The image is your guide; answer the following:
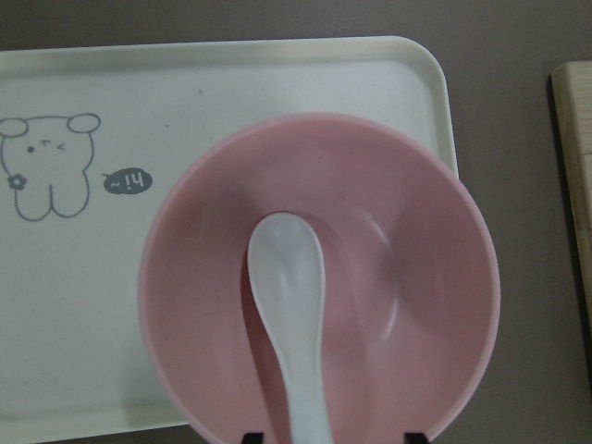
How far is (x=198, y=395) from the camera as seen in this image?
6.86 inches

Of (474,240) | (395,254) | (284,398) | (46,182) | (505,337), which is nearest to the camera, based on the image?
(474,240)

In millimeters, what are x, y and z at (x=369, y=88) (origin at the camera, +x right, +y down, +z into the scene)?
(47, -87, 281)

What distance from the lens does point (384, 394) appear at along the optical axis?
0.208 m

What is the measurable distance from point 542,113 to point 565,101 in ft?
0.050

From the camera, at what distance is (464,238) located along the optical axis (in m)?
0.177

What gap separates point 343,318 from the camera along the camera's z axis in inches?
9.30

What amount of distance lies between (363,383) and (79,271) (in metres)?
0.174

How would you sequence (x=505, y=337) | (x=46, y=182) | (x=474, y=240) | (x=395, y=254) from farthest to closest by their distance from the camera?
(x=505, y=337), (x=46, y=182), (x=395, y=254), (x=474, y=240)

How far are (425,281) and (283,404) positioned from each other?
0.088m

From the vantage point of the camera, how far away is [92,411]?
24.3cm

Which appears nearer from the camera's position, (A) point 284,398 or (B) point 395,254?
(A) point 284,398

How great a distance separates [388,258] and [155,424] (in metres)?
0.162

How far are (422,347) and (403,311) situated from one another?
23 millimetres

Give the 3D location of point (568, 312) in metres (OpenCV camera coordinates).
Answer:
(0.178, 0.060, 0.280)

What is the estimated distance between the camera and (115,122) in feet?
0.858

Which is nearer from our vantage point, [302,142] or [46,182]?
[302,142]

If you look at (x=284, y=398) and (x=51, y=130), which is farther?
(x=51, y=130)

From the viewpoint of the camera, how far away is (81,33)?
10.50 inches

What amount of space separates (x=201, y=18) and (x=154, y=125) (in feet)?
0.252

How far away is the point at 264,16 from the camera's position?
280 millimetres

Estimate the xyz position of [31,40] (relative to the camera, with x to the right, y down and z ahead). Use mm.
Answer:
(-164, -112, 263)

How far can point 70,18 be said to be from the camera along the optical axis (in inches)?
10.50
